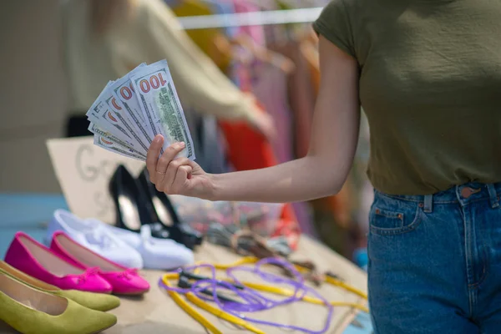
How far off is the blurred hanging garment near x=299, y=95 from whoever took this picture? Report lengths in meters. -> 3.152
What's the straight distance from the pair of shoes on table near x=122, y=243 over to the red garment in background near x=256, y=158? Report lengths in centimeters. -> 90.1
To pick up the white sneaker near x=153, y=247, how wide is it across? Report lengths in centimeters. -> 7.2
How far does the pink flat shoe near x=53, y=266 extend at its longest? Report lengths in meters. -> 0.227
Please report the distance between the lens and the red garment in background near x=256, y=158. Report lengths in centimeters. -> 295.0
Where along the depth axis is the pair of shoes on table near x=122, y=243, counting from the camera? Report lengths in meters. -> 2.129
